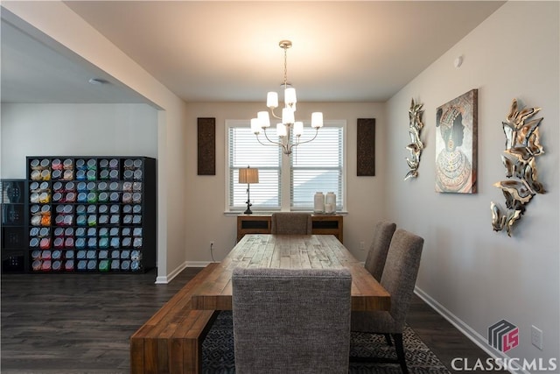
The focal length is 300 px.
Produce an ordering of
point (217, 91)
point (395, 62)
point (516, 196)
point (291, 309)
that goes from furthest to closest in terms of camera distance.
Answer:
point (217, 91), point (395, 62), point (516, 196), point (291, 309)

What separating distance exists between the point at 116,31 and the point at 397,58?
264cm

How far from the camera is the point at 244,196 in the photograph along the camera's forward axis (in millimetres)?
4910

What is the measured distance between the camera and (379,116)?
190 inches

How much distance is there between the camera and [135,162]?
15.0 ft

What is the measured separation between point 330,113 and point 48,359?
14.3ft

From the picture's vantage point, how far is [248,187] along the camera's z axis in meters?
4.82

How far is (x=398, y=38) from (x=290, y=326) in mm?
2537

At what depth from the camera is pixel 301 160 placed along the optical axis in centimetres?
489

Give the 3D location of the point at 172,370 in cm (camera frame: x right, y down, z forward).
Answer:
(-63, 107, 178)

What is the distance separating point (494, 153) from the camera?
7.39 ft

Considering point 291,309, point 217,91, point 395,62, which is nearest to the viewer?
point 291,309

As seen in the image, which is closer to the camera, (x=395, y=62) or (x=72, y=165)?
(x=395, y=62)

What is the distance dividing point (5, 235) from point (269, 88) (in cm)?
442

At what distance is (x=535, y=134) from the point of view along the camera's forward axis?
186 centimetres

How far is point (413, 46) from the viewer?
2854 millimetres

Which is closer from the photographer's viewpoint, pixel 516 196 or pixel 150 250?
pixel 516 196

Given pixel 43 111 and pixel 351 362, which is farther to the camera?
pixel 43 111

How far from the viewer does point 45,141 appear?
15.8 ft

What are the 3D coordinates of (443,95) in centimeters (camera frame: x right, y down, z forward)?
(163, -91, 303)

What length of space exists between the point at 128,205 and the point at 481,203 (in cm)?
443

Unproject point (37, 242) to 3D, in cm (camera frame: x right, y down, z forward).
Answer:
(-358, 81, 448)

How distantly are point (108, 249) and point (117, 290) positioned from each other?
1.01m
